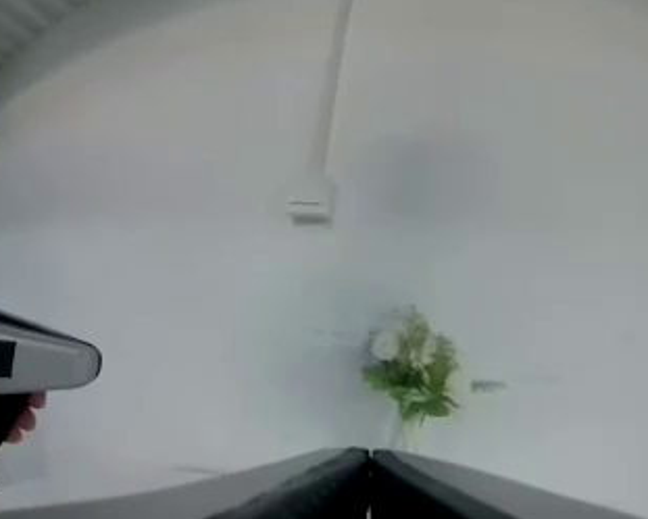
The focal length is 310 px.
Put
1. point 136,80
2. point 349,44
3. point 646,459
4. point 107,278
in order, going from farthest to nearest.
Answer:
1. point 136,80
2. point 107,278
3. point 349,44
4. point 646,459

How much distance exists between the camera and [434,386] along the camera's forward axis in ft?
1.27

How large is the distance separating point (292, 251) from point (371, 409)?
34.9cm

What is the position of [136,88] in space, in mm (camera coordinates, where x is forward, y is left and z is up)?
(926, 619, 560)

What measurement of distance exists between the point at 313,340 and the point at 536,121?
651 mm

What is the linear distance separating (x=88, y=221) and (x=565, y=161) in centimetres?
124.5

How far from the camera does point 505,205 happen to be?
540 millimetres

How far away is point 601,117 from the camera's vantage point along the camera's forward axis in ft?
1.67

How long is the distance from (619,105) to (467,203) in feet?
1.54

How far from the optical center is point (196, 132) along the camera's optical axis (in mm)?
792

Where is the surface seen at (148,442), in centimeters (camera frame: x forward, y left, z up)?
(66.9, 45.0, -43.8)

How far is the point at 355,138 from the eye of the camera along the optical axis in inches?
25.82

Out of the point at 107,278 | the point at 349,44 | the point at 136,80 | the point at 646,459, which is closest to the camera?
the point at 646,459

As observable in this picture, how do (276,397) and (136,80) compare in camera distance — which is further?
(136,80)

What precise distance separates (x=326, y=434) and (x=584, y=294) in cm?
57.0

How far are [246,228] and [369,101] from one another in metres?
0.39

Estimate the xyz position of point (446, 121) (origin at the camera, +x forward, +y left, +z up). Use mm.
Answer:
(606, -249, 295)

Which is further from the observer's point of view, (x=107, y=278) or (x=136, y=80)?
(x=136, y=80)

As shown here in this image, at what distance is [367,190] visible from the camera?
24.60 inches

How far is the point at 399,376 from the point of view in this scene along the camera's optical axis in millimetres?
442

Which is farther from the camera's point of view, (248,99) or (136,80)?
(136,80)

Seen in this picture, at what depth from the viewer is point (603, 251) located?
0.47 m

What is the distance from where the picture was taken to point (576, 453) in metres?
0.41
